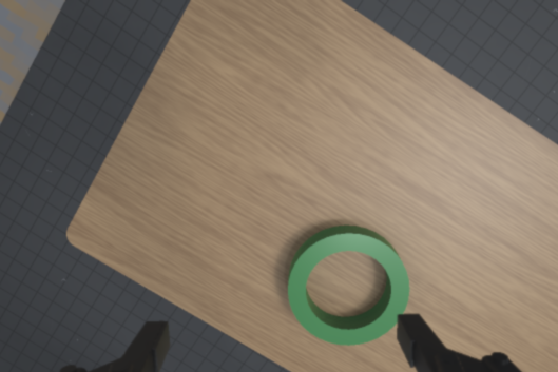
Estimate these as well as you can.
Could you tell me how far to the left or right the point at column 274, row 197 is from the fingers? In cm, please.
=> 0.3 to the left
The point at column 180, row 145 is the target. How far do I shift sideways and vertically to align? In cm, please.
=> 8.7 to the left / 3.3 up
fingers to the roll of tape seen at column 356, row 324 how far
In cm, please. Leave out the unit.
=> 28.5
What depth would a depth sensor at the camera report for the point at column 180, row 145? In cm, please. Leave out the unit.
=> 42.4
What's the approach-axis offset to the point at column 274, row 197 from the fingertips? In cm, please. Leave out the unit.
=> 26.2
